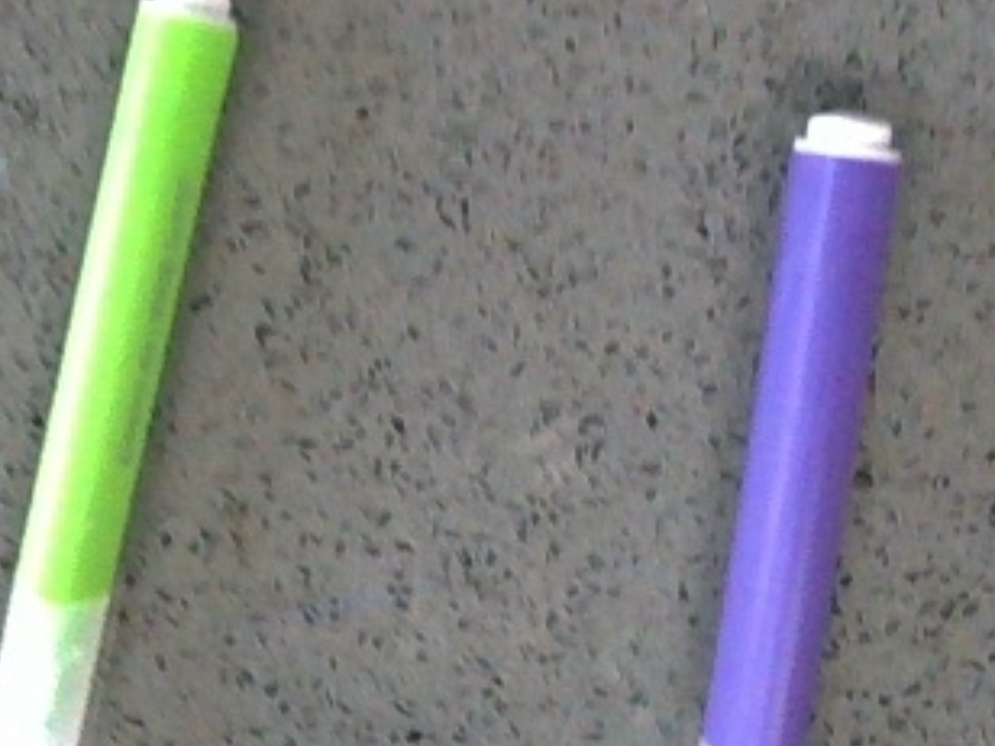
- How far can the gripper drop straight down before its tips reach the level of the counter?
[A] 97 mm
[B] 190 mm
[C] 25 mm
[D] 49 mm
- A
